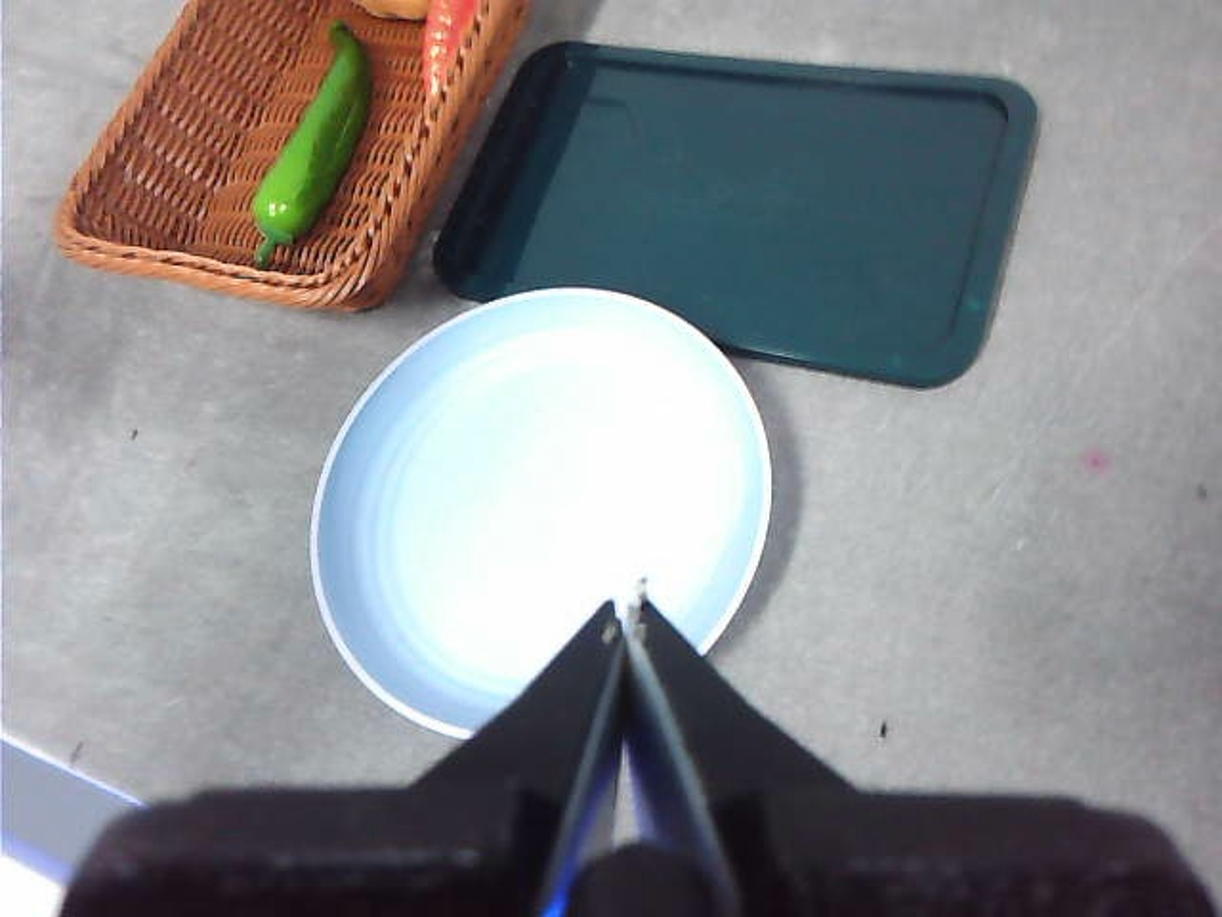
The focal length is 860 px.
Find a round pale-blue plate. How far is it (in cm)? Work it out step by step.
Location: (384, 535)
Opposite edges: (314, 579), (760, 419)
Apparent span = sqrt((760 - 314)**2 + (579 - 419)**2) = 474 px
Physical span ~ 19.8 cm
Depth = focal length * physical span / apparent span = 860 * 19.8 / 474 = 35.9 cm
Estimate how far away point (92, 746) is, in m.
0.385
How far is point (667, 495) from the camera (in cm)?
36.9
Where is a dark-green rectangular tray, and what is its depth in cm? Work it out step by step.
Location: (881, 193)
Opposite edges: (485, 139), (1009, 244)
Apparent span = sqrt((1009 - 485)**2 + (244 - 139)**2) = 534 px
Physical span ~ 26.8 cm
Depth = focal length * physical span / apparent span = 860 * 26.8 / 534 = 43.2 cm
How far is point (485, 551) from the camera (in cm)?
37.9
